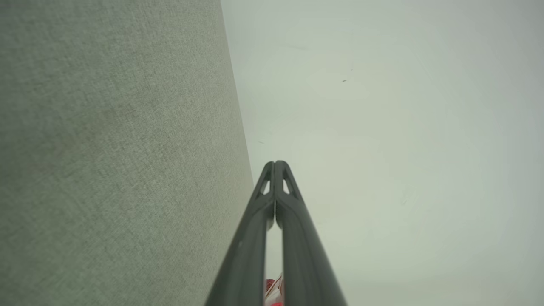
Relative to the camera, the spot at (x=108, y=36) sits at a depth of 14.2cm.
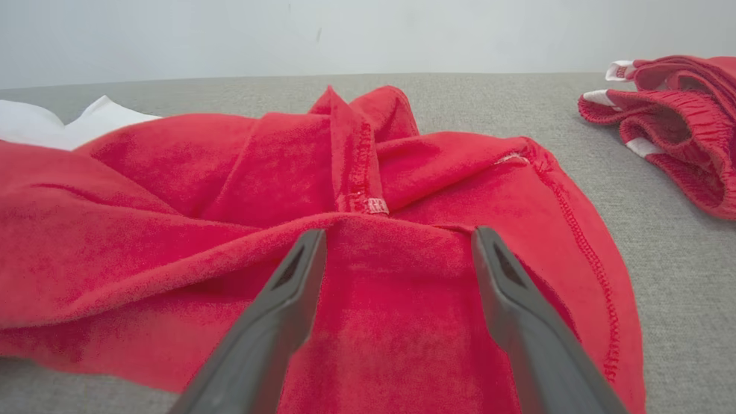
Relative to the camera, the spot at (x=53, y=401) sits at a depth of 13.4cm.
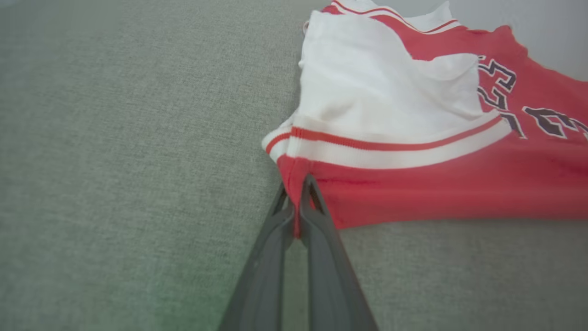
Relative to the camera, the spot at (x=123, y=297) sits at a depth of 8.7cm.
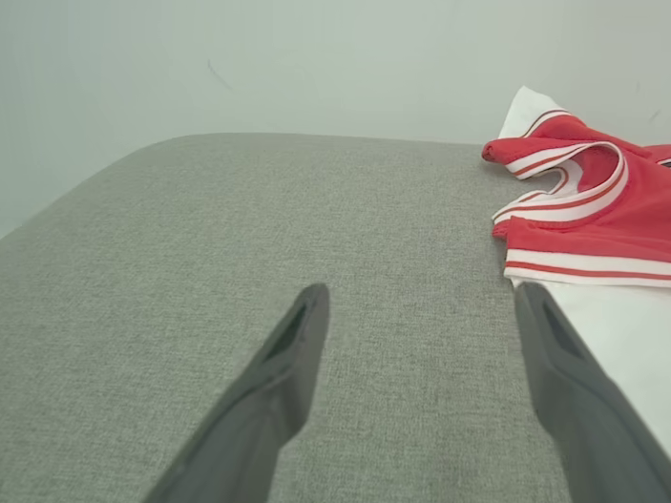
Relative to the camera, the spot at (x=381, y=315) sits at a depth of 23.7cm.
